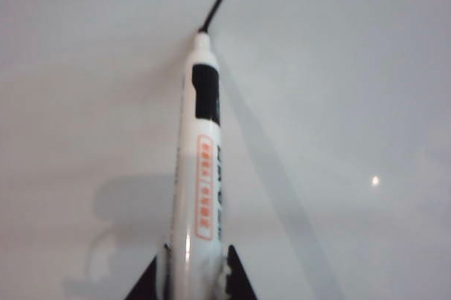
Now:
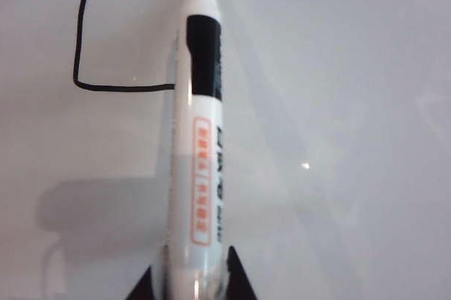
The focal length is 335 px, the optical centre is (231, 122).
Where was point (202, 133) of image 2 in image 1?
moved
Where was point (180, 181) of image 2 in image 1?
moved
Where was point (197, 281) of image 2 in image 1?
moved
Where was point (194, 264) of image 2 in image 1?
moved
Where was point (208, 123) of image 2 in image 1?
moved
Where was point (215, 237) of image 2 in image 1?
moved
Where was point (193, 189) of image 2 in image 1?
moved
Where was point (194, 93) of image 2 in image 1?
moved
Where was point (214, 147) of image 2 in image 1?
moved
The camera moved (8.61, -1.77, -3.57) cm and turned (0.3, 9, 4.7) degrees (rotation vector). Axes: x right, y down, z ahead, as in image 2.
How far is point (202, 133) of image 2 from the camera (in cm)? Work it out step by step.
Match in image 1: it moved, so can't triangulate
Estimated depth ≈ 9.4 cm
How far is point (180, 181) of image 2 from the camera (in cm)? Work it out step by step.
Match in image 1: it moved, so can't triangulate
Estimated depth ≈ 9.0 cm
